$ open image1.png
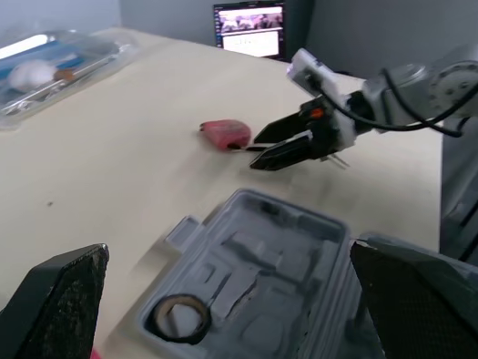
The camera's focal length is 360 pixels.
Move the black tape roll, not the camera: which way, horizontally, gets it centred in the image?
right
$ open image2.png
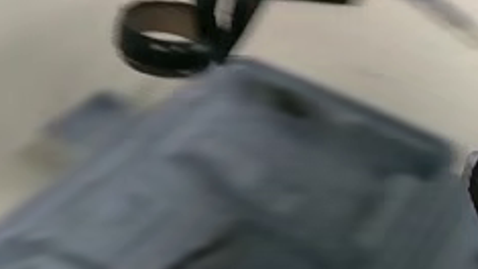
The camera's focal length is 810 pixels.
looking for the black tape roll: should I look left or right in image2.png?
left
